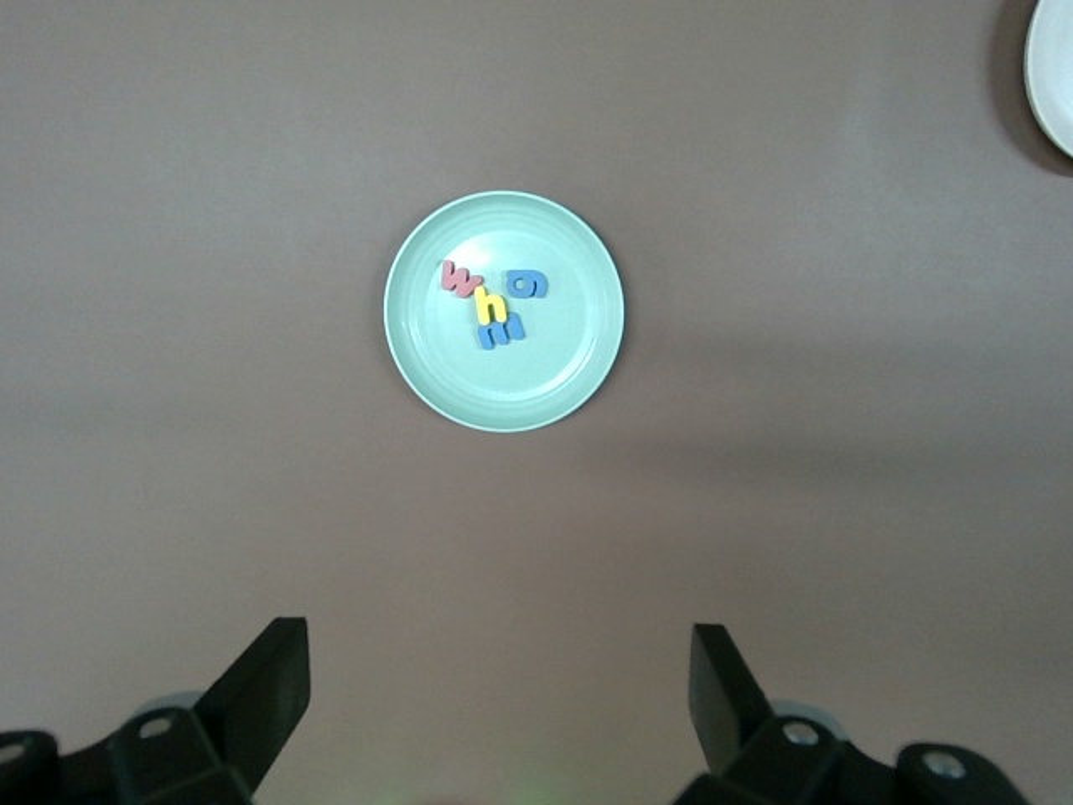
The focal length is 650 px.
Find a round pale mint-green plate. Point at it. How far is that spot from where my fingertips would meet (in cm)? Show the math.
Where the fingertips would meet: pixel (500, 655), depth ≈ 16.4 cm
Round pale mint-green plate: pixel (523, 384), depth ≈ 57.1 cm
Forward = object depth - fingertip depth = 57.1 - 16.4 = 40.7 cm
Right of the fingertips ≈ -0.5 cm
Down from the fingertips ≈ -8.4 cm
Straight-line distance = √(forward² + right² + down²) = √(40.7² + (-0.5)² + (-8.4)²) = 41.6 cm
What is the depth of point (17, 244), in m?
0.550
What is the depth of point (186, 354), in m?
0.571
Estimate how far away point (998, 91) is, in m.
0.528
